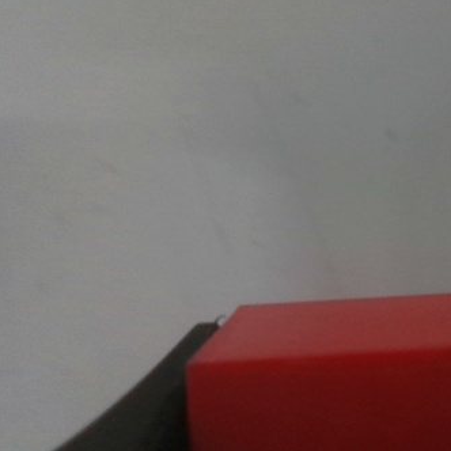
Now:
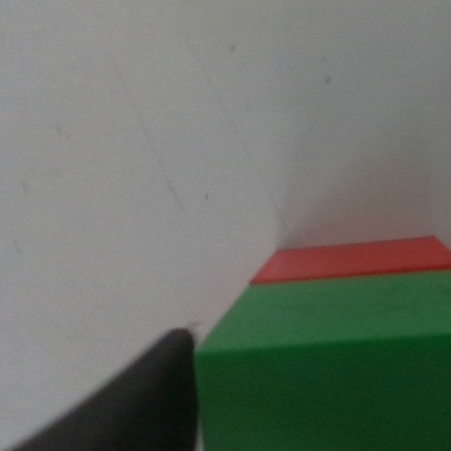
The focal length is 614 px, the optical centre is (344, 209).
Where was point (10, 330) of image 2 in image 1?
[29, 375]
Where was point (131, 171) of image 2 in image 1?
[181, 212]
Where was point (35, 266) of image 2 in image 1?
[67, 306]
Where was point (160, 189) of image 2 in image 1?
[210, 232]
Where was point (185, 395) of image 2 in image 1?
on the gripper
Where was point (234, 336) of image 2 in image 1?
moved
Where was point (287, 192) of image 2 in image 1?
[339, 244]
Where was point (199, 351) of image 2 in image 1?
on the gripper
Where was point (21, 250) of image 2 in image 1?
[53, 288]
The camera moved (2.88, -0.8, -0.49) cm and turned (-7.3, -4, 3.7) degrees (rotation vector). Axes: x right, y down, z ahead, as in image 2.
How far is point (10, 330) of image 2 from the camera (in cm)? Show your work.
Same point in image 1: (29, 375)
Lens distortion: small
Without the rotation = (29, 375) rotated by (7.3, 4, -3.7) degrees = (97, 307)
Disparity in x = 97 − 10 = 87 px
Pixels from centre = 97 − 344 = -247 px
Depth = (focal length × move right − pixels from centre × move ahead) / disparity = (614 × 2.88 − (-247) × (-0.49)) / 87 = (1768.32 − 121.03) / 87 = 1647.29 / 87 = 18.9 cm
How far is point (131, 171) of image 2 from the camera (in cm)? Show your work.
Same point in image 1: (181, 212)
Lens distortion: small
Without the rotation = (181, 212) rotated by (7.3, 4, -3.7) degrees = (223, 143)
Disparity in x = 223 − 131 = 92 px
Pixels from centre = 223 − 344 = -121 px
Depth = (focal length × move right − pixels from centre × move ahead) / disparity = (614 × 2.88 − (-121) × (-0.49)) / 92 = (1768.32 − 59.29) / 92 = 1709.03 / 92 = 18.6 cm
